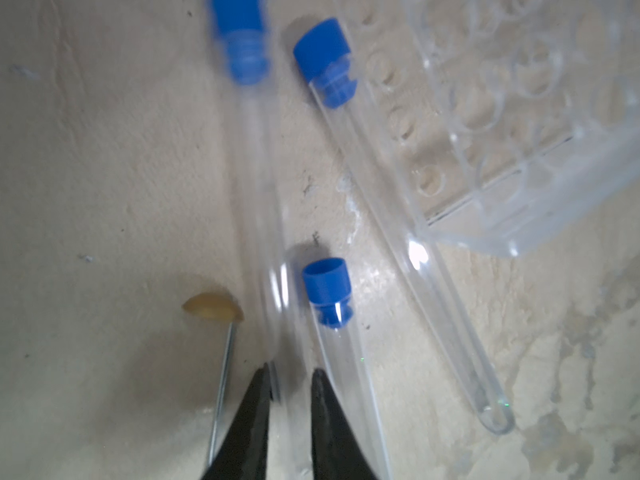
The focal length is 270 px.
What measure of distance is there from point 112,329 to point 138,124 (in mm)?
64

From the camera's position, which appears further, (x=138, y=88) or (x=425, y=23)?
(x=425, y=23)

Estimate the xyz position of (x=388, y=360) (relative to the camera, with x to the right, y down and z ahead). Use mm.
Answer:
(27, 46, 115)

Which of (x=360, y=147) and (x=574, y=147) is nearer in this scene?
(x=360, y=147)

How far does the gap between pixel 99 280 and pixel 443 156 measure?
0.128 m

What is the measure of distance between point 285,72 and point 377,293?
8.2cm

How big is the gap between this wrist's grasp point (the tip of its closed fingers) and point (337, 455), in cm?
3.7

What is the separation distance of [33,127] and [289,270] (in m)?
0.089

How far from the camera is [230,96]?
0.084 meters

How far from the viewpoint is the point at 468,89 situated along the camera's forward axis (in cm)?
10.5

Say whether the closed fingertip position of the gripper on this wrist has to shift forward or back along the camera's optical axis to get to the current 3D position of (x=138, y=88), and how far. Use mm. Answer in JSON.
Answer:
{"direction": "back", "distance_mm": 19}

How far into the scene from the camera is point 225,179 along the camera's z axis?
0.286ft

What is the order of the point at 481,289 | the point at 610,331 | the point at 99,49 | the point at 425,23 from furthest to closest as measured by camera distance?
the point at 610,331
the point at 481,289
the point at 425,23
the point at 99,49

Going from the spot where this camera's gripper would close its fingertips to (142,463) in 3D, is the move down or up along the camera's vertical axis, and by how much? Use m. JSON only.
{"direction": "down", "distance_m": 0.028}

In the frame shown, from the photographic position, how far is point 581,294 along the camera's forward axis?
137 mm

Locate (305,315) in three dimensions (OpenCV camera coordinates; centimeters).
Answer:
(-0.6, 2.6, 10.2)

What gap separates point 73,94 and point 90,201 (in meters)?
0.030

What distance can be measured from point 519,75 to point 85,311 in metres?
0.175

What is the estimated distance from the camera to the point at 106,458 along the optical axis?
0.296 feet

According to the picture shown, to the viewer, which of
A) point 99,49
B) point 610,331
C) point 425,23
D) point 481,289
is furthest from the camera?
point 610,331

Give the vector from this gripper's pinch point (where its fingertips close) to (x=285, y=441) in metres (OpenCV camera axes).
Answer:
(-0.003, 0.026, 0.013)

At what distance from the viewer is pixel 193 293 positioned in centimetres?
9.0

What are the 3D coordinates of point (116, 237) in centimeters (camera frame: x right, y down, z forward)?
(-6.6, -0.1, 8.1)

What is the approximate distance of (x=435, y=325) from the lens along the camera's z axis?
0.118 metres

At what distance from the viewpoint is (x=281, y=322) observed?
10.0 cm

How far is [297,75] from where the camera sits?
89mm
